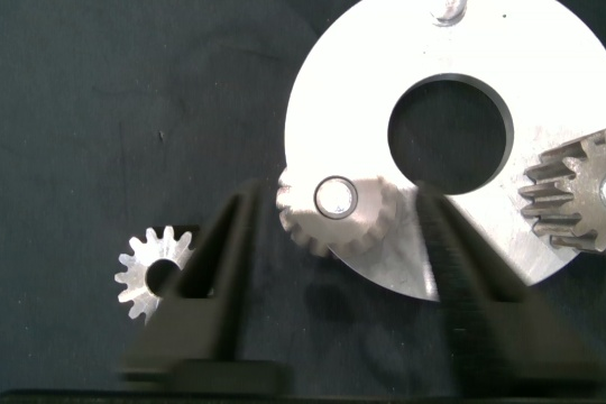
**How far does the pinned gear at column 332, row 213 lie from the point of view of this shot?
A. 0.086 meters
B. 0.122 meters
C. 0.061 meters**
B

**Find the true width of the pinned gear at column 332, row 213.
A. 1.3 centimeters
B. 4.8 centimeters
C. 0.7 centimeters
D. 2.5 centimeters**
D

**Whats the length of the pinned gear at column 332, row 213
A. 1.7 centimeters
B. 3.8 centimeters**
B

